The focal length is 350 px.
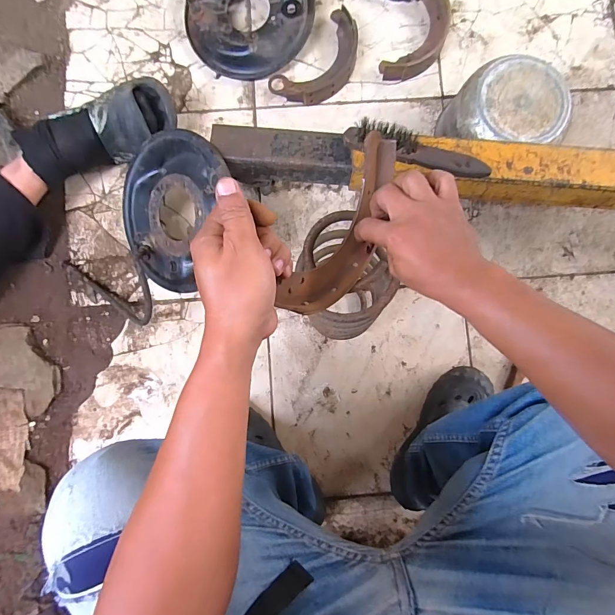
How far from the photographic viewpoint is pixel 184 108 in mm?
778

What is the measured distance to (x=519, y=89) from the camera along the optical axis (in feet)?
2.089

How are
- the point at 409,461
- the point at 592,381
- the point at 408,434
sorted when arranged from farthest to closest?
the point at 408,434 → the point at 409,461 → the point at 592,381

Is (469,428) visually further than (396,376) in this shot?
No

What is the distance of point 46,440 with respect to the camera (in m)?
0.698

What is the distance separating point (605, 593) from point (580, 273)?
629 millimetres

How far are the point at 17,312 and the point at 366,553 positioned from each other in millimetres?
788

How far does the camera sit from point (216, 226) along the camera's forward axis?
281 mm

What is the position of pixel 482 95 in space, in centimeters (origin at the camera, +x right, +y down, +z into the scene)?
(31.0, -37.1, 63.1)

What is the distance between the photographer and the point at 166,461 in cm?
24.2

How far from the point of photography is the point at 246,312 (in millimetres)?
260

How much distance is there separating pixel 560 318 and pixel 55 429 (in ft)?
2.781

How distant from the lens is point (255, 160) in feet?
1.934

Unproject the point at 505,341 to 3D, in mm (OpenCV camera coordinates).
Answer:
(167, 29, 292)

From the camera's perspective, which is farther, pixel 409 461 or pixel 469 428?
pixel 409 461

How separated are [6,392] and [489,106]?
3.377ft

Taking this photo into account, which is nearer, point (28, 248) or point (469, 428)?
point (469, 428)

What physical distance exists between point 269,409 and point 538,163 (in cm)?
63.8

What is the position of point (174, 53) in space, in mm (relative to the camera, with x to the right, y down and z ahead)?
(-280, -539, 790)

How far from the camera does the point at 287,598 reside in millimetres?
293

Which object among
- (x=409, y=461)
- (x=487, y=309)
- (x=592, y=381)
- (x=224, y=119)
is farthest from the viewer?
(x=224, y=119)

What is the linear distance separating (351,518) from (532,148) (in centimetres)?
72.3

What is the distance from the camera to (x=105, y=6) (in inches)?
31.75
